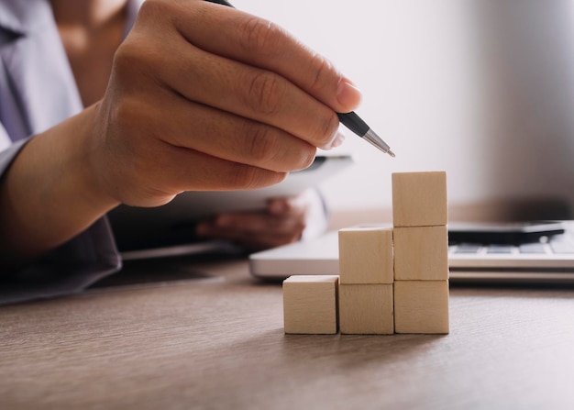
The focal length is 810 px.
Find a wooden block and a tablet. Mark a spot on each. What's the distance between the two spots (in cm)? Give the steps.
Wooden block: pixel (311, 304), depth ≈ 33.7 cm
Tablet: pixel (207, 205), depth ≈ 59.3 cm
Difference across the image ≈ 8.0 cm
Depth difference = 59.3 - 33.7 = 25.6 cm
Distance = √(difference across the image² + depth difference²) = √(8.0² + 25.6²) = 26.8 cm
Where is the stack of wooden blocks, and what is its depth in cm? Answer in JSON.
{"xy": [382, 271], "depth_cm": 33.3}
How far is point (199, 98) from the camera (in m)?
0.35
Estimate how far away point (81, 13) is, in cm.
74.2
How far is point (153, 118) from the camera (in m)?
0.35
